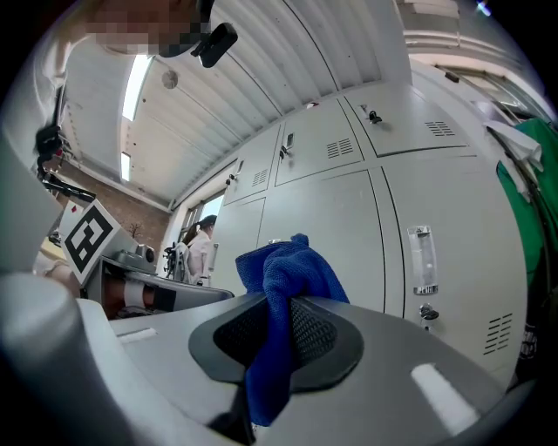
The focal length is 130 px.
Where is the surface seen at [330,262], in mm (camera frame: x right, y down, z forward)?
(94, 70, 230)

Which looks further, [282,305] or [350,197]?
[350,197]

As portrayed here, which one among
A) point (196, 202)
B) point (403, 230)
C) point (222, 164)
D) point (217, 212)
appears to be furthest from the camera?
point (196, 202)

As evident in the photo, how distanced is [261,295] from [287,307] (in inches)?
0.87

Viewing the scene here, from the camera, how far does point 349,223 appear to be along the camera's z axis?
0.773ft

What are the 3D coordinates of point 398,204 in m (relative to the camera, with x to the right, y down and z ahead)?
(0.213, -0.037, 0.190)

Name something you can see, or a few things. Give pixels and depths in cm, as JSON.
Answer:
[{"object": "cloth", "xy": [283, 296], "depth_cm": 9.4}]

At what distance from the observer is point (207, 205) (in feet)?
8.542

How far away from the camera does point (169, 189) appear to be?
275.1cm

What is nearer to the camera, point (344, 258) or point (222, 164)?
point (344, 258)

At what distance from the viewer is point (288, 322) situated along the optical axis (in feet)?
0.295

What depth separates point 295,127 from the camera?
18.75 inches

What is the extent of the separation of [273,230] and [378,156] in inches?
12.29

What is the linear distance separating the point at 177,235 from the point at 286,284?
3.824 meters

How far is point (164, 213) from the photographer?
10.680 ft

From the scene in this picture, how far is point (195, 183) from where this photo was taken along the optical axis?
2.468 m

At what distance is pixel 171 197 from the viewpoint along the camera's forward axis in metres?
3.128

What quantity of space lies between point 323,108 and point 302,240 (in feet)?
1.974
